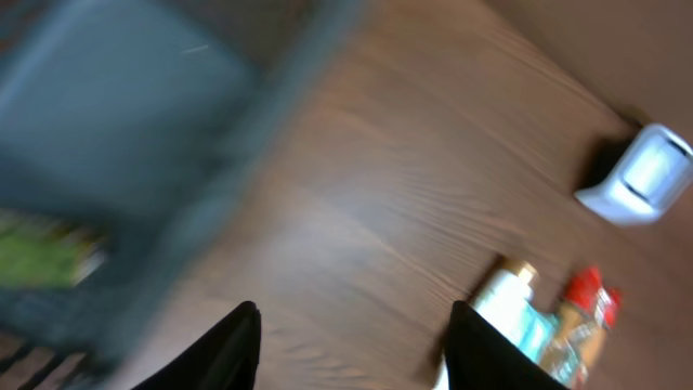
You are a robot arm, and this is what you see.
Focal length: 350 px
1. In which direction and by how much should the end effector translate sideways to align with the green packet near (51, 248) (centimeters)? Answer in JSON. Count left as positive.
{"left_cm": 26.3}
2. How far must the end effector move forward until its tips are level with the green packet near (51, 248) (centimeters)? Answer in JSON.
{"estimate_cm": 18.5}
